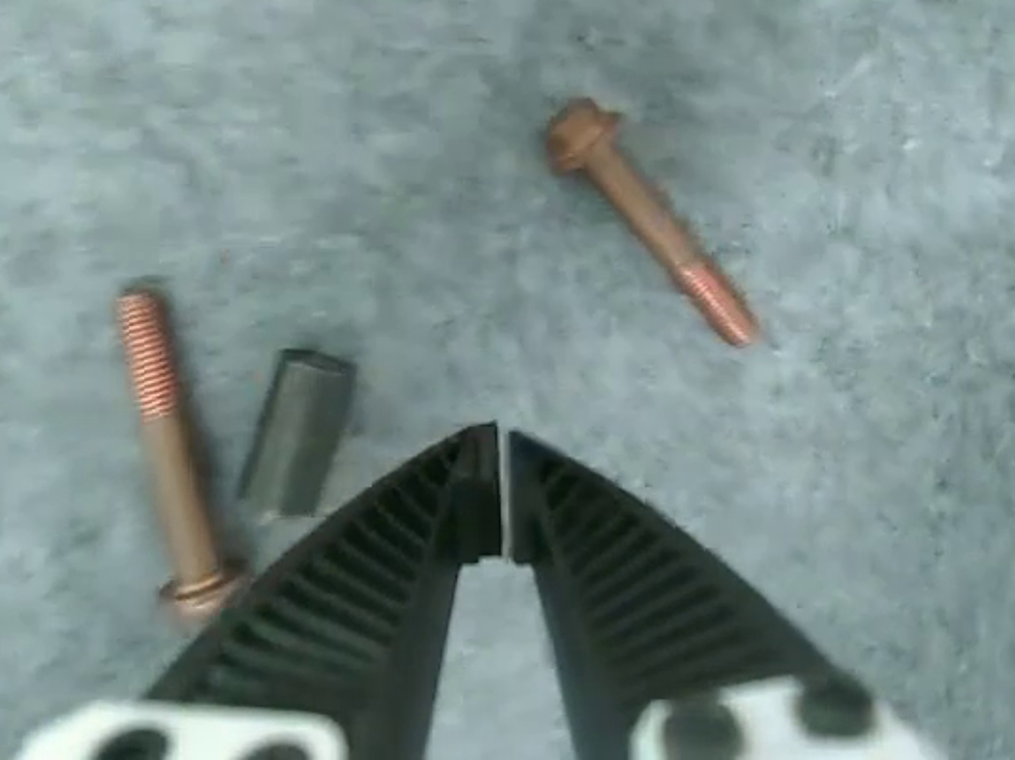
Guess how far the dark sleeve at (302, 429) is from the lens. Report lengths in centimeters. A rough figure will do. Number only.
19
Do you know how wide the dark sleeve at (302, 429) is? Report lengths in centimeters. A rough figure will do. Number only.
2
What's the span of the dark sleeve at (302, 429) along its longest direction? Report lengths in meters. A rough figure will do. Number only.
0.04
